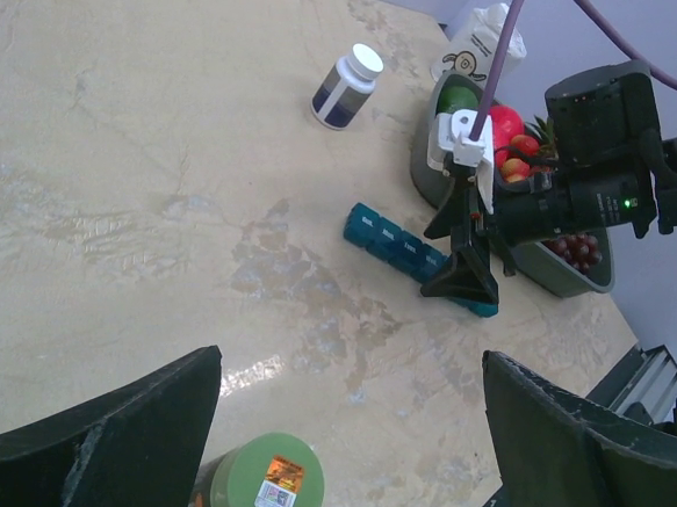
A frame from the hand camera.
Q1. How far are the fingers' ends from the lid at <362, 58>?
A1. about 0.413 metres

